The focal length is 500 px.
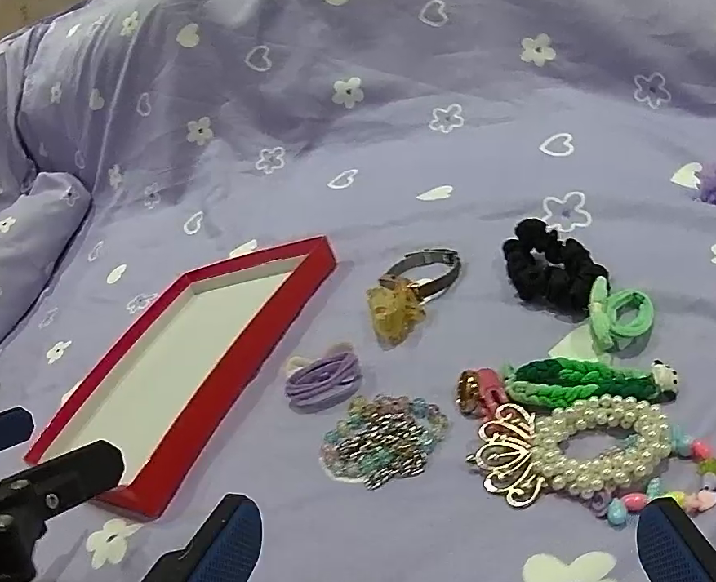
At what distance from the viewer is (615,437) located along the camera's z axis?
20.3 cm

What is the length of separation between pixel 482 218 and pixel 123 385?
0.374 meters

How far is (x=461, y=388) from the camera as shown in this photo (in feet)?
0.877

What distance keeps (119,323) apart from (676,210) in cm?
58.9

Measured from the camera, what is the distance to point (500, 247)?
0.377 metres

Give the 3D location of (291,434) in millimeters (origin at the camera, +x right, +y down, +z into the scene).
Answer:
(-41, 84, 291)

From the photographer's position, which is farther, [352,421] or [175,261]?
[175,261]

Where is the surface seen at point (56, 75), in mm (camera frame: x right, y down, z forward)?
(-607, -437, 798)

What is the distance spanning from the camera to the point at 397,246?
17.25 inches

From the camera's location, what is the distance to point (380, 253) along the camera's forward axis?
442 mm

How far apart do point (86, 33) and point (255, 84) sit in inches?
17.05

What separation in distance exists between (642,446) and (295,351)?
253 mm

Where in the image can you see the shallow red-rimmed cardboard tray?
(240, 298)

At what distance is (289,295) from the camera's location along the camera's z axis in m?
0.406

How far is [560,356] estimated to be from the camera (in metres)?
0.266

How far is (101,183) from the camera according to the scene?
2.824 ft

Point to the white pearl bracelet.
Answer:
(607, 444)

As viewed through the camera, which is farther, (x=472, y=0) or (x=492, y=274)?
(x=472, y=0)
